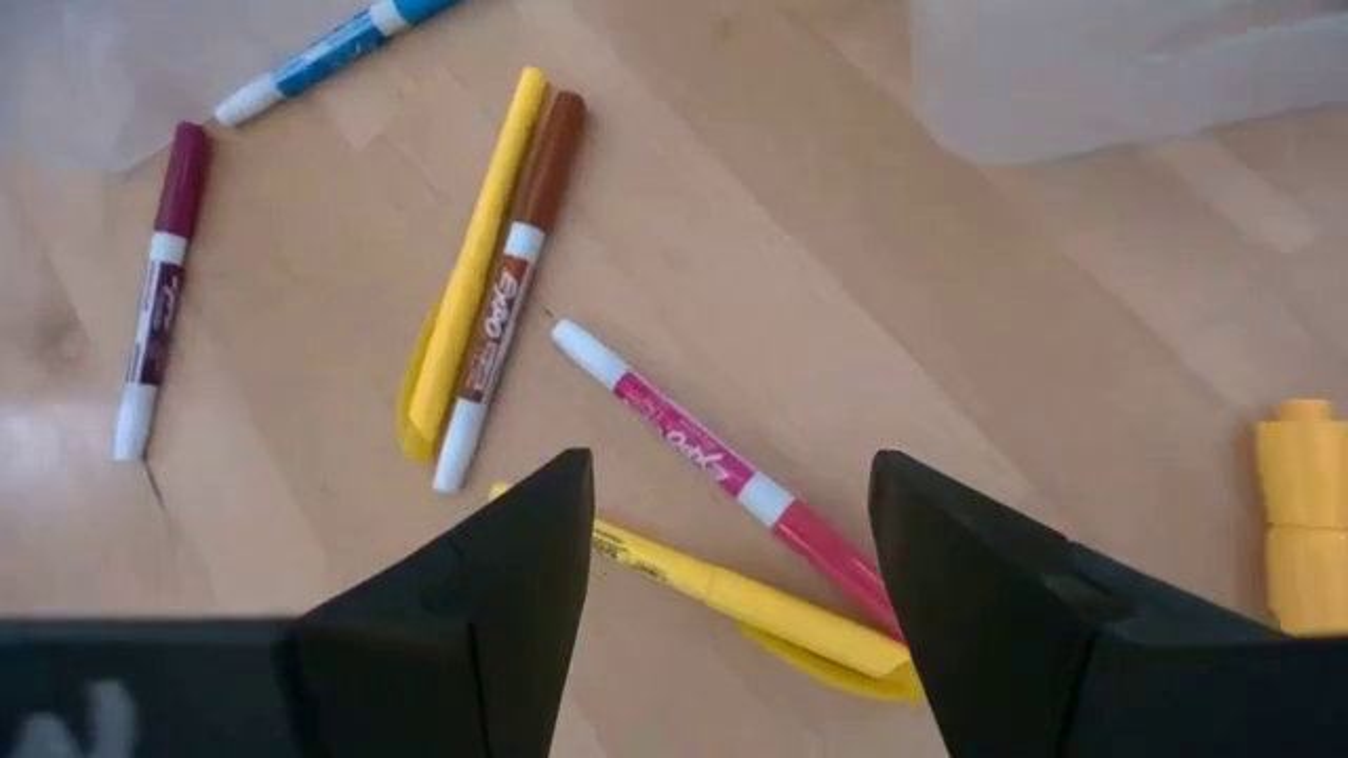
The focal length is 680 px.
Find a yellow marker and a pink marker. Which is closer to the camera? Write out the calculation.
Yellow marker: pixel (428, 386), depth ≈ 22.0 cm
Pink marker: pixel (774, 506), depth ≈ 18.5 cm
Comparison: 18.5 < 22.0
Answer: pink marker
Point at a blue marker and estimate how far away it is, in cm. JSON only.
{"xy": [287, 76], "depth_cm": 25.9}
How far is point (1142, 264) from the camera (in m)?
0.175
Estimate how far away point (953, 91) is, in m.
0.195
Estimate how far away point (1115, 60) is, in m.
0.184
